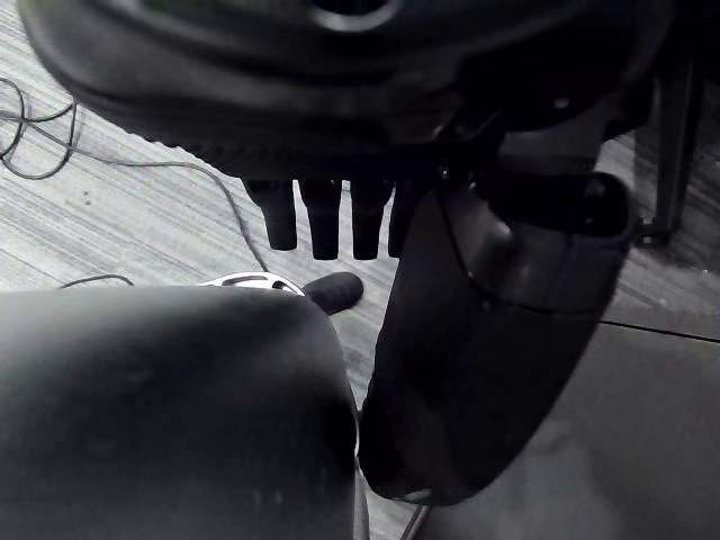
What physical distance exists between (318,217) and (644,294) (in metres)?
0.734

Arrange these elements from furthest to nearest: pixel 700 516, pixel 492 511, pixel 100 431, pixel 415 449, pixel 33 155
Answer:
1. pixel 33 155
2. pixel 492 511
3. pixel 700 516
4. pixel 415 449
5. pixel 100 431

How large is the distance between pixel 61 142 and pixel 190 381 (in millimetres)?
801

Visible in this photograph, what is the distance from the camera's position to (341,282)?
0.604 metres

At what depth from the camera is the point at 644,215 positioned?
25.79 inches

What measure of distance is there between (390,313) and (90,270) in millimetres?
727

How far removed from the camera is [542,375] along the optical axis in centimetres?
5.5

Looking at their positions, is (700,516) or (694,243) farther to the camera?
(694,243)

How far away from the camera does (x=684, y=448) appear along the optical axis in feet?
0.504

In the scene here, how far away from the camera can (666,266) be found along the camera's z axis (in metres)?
0.643

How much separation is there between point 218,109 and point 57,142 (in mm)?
798

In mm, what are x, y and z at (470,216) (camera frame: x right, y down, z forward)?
(14, -10, 50)

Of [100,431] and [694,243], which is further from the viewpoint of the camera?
[694,243]

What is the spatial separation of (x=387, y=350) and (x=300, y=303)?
3.5cm

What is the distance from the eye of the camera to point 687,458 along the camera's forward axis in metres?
0.150

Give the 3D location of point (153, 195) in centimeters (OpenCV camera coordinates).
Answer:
(-39.4, -16.1, 60.0)

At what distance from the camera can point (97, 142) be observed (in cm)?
59.6

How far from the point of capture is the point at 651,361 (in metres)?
0.192

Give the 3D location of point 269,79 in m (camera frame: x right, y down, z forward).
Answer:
(-0.014, -0.027, 0.045)

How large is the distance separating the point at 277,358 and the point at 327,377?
1.7 centimetres

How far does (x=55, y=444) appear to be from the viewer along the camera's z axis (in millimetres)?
38

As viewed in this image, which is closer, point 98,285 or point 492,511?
point 492,511

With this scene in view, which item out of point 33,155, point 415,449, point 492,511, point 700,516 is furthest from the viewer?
point 33,155
